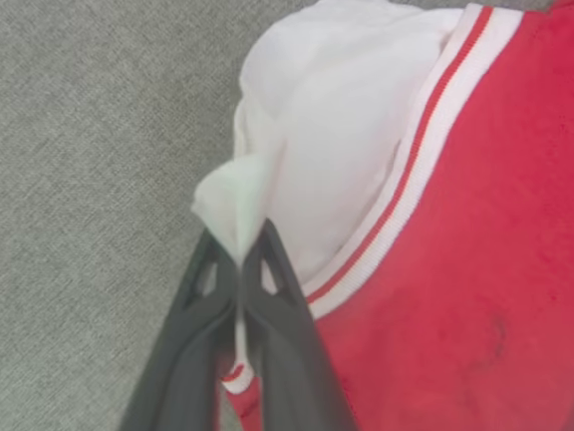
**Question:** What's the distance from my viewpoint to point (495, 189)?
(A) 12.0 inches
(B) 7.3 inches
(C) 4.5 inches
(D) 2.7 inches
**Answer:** B

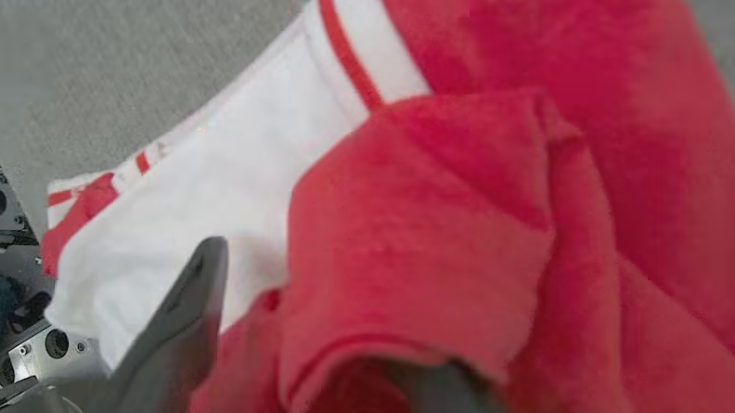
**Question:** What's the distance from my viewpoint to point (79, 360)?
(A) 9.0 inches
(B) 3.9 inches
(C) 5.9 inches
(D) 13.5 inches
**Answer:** D

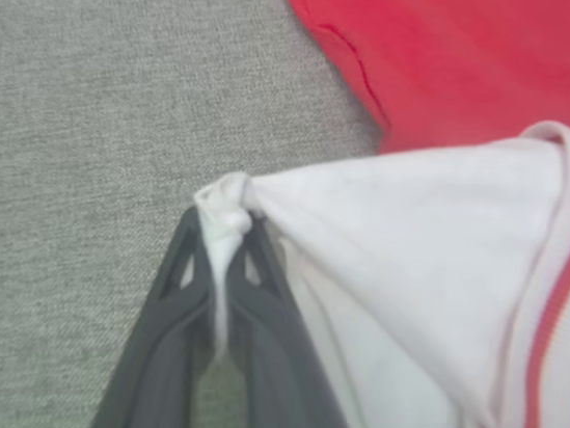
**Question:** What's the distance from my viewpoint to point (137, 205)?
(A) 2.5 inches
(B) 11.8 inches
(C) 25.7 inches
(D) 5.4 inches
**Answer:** D

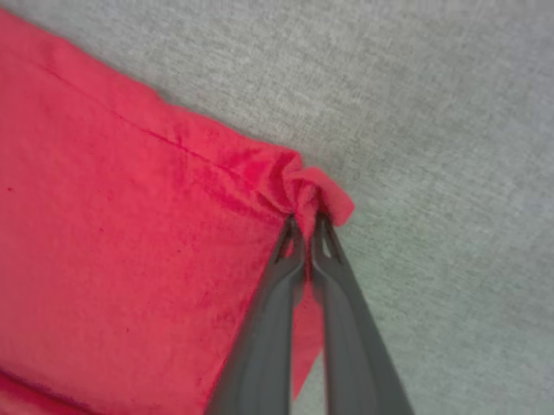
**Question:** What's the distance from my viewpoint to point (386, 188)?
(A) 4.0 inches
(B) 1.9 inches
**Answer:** A

